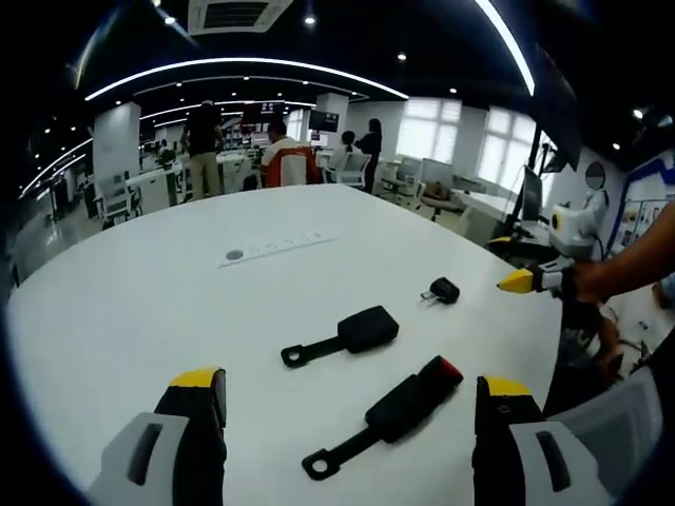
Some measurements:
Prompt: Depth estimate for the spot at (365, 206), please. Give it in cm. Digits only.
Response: 86.1

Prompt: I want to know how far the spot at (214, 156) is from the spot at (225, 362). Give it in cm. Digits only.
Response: 263.3

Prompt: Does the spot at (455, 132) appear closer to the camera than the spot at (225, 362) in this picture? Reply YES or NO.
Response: NO.

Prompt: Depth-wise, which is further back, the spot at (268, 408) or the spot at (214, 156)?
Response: spot at (214, 156)

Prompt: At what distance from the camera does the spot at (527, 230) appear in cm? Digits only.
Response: 64.9

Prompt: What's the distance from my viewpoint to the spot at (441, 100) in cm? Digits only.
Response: 363.9

